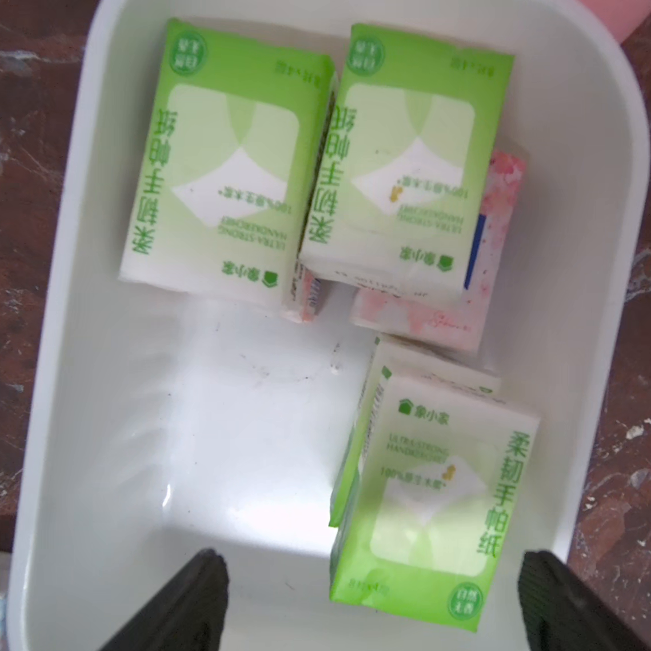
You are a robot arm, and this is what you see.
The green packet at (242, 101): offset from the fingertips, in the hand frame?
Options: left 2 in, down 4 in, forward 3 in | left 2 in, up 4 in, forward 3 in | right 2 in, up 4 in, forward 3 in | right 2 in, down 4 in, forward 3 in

left 2 in, up 4 in, forward 3 in

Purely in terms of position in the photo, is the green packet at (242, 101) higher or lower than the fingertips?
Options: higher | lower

higher

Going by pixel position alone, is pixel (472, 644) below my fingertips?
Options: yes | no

yes

